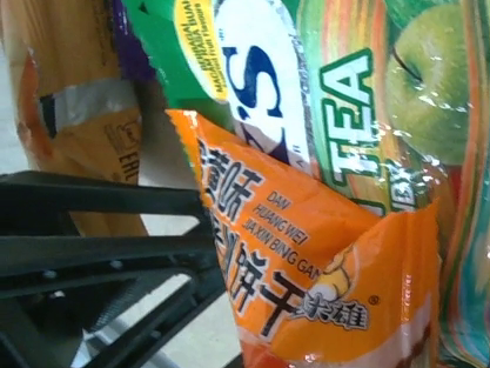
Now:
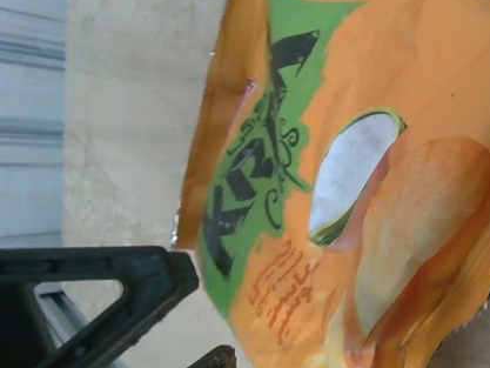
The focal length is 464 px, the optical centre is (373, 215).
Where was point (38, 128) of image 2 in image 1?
out of view
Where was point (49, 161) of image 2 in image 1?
out of view
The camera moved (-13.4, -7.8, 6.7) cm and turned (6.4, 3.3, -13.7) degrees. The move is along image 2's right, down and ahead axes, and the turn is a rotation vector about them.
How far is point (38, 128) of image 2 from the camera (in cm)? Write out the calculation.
Match in image 1: out of view, so can't triangulate
Depth ≈ 43.8 cm
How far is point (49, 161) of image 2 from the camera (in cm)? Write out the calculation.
Match in image 1: out of view, so can't triangulate
Depth ≈ 45.3 cm
